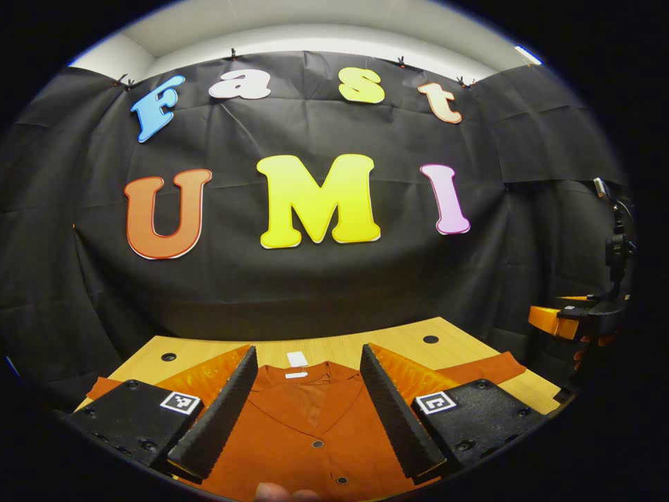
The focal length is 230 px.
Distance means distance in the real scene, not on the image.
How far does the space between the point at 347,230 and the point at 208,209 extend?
16.53 inches

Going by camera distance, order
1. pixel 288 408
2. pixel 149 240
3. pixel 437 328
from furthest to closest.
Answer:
pixel 437 328 > pixel 149 240 > pixel 288 408

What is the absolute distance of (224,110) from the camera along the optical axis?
1.774 feet

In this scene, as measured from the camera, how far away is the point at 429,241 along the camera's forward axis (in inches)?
28.29

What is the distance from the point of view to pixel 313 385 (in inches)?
17.31

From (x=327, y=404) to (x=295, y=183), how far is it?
0.650 metres

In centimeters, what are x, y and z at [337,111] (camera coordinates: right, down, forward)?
(2.3, -54.1, 62.7)

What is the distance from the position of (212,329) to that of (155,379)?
11.52 inches

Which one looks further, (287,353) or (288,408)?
(287,353)

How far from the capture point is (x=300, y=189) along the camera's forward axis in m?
0.617

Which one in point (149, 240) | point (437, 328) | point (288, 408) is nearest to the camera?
point (288, 408)

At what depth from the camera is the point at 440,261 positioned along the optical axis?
74.5cm

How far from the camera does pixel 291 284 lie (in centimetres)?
63.5

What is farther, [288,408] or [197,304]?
[197,304]

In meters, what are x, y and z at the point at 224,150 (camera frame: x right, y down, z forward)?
(-0.331, -0.356, 0.560)

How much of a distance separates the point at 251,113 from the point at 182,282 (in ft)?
2.156

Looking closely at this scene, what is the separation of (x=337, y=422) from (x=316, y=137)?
0.847 metres

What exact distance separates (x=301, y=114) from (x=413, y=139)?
15.95 inches

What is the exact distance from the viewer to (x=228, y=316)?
0.613 metres

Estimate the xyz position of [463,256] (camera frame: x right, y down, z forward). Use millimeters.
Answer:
(504, 24, 768)

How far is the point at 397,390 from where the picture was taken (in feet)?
0.267

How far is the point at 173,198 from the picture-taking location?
531 millimetres
